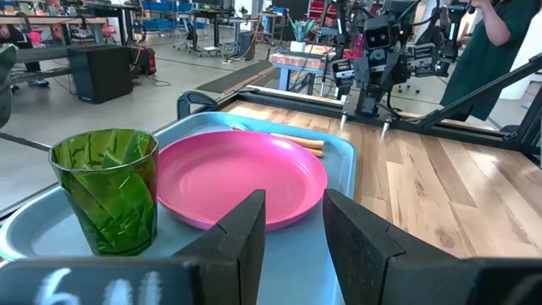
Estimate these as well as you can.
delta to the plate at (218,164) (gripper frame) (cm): left by 10.0, then down by 11.4, then forward by 32.1
